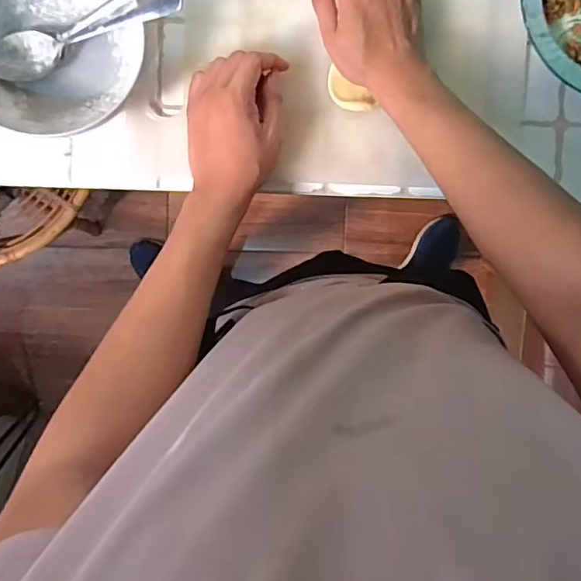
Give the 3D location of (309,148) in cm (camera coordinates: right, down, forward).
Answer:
(2.1, -14.6, 50.7)

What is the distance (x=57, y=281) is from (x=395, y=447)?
135.9 centimetres

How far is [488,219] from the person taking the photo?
0.373 metres

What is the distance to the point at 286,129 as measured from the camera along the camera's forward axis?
501 millimetres

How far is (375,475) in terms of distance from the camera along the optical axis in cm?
25.4

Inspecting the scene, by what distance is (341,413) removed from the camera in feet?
0.962

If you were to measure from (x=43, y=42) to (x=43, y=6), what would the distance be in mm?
37

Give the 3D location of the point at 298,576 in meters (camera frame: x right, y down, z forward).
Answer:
(0.004, 0.111, 0.220)

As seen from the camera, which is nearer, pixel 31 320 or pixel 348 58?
pixel 348 58

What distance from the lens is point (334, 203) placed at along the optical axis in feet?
4.520

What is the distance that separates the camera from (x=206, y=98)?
1.479ft

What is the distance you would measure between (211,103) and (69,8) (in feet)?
0.563

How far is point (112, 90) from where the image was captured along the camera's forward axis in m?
0.483

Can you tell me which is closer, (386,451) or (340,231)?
(386,451)

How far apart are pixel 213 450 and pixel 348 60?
34.8 cm

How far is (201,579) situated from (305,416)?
3.70 inches

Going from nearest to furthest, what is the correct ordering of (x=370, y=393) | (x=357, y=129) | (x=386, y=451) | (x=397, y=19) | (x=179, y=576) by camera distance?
1. (x=179, y=576)
2. (x=386, y=451)
3. (x=370, y=393)
4. (x=397, y=19)
5. (x=357, y=129)

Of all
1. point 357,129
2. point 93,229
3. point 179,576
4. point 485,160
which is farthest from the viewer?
point 93,229

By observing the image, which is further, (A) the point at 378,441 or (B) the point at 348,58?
(B) the point at 348,58

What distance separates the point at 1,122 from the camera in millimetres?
448

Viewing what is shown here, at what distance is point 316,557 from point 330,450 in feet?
0.182

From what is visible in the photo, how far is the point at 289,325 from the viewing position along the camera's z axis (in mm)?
380

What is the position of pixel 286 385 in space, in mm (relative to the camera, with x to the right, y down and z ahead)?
(-1, 55, 318)
